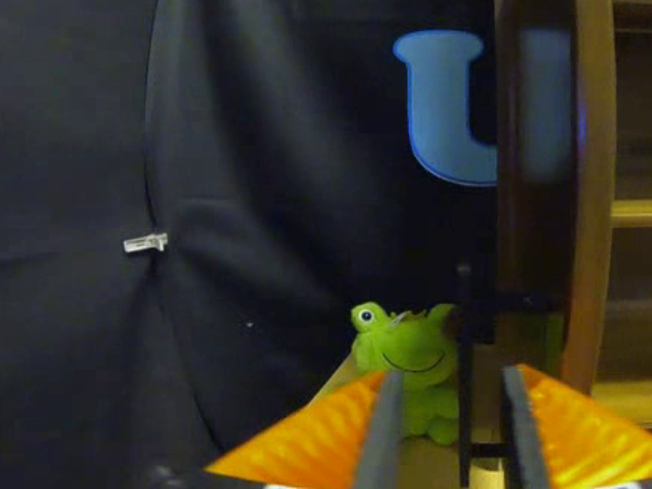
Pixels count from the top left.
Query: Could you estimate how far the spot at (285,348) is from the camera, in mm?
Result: ~1054 millimeters.
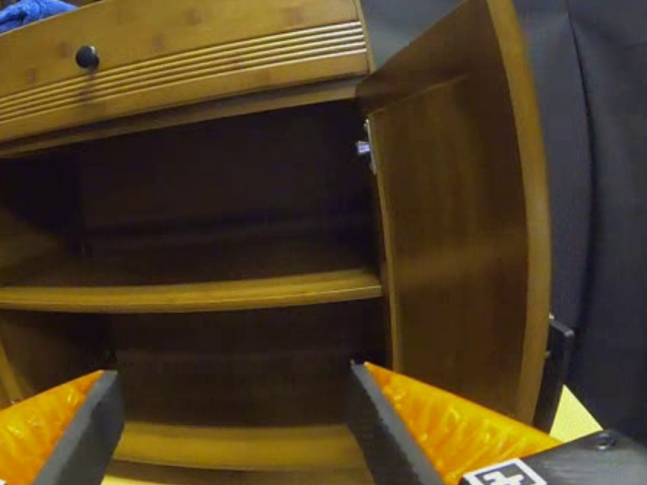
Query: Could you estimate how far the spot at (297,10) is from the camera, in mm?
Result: ~400 millimeters.
